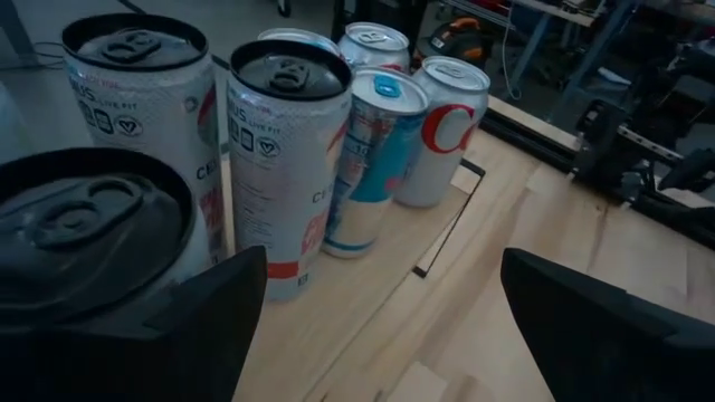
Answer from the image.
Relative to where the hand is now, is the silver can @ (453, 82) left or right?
Right.
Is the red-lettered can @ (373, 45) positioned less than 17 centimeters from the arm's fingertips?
No.
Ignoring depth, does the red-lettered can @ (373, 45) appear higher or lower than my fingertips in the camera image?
Higher.
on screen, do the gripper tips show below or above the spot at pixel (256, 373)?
Above.
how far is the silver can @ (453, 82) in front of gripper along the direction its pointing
18.4 centimeters.
